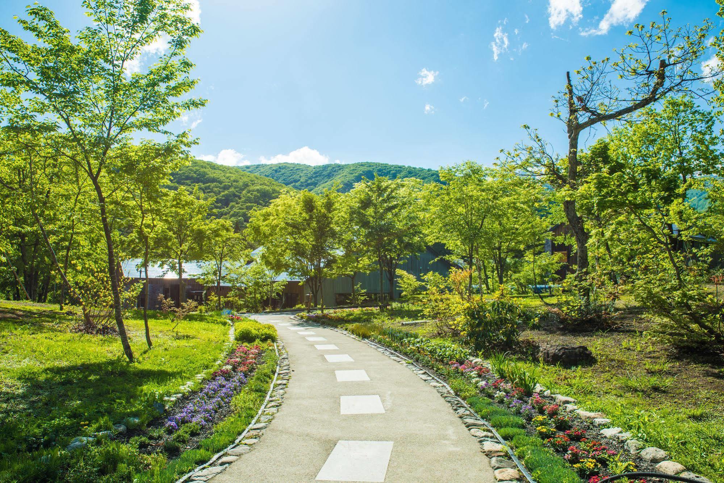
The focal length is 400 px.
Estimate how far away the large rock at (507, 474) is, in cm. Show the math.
Opposite edges: (494, 475), (520, 474)
True span ≈ 25.1 cm
Span in the image = √((520 − 494)² + (475 − 474)²) = 26 px
Depth = focal length × true span / span in the image = 400 × 25.1 / 26 = 386.2 cm
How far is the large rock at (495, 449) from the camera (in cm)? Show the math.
Opposite edges: (482, 448), (505, 448)
True span ≈ 26.0 cm
Span in the image = 505 − 482 = 23 px
Depth = focal length × true span / span in the image = 400 × 26.0 / 23 = 452.2 cm
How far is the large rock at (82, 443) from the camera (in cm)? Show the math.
Opposite edges: (66, 446), (94, 439)
True span ≈ 30.5 cm
Span in the image = √((94 − 66)² + (446 − 439)²) = 29 px
Depth = focal length × true span / span in the image = 400 × 30.5 / 29 = 420.7 cm
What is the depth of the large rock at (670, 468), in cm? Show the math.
Opposite edges: (658, 463), (685, 470)
True span ≈ 25.0 cm
Span in the image = √((685 − 658)² + (470 − 463)²) = 28 px
Depth = focal length × true span / span in the image = 400 × 25.0 / 28 = 357.1 cm
